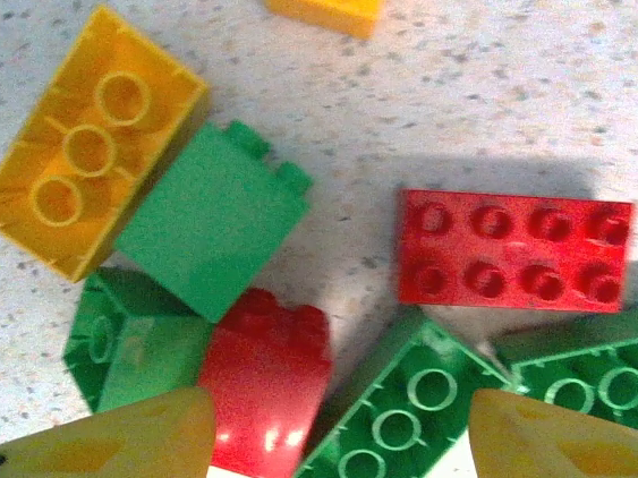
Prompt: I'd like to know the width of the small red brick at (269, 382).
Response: around 3.2 cm

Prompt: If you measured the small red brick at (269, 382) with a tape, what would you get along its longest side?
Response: around 4.6 cm

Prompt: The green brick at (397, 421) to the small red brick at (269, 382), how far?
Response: around 4.3 cm

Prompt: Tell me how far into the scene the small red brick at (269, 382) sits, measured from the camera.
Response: around 11.3 cm

